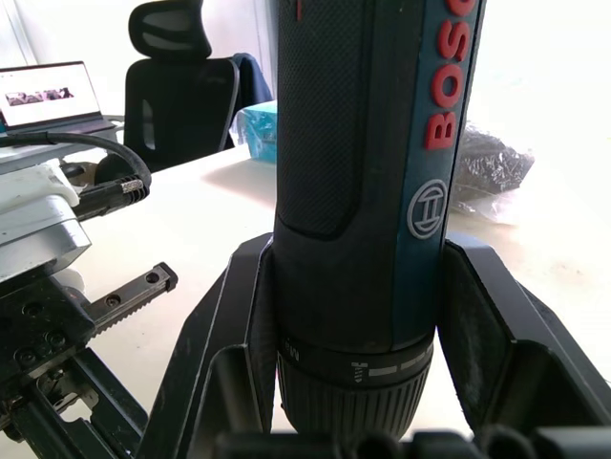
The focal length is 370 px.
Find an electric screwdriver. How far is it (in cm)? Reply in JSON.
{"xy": [376, 74], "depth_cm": 5.9}
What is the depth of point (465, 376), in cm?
7.0
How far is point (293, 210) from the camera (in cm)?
7.2
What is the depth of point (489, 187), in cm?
38.9
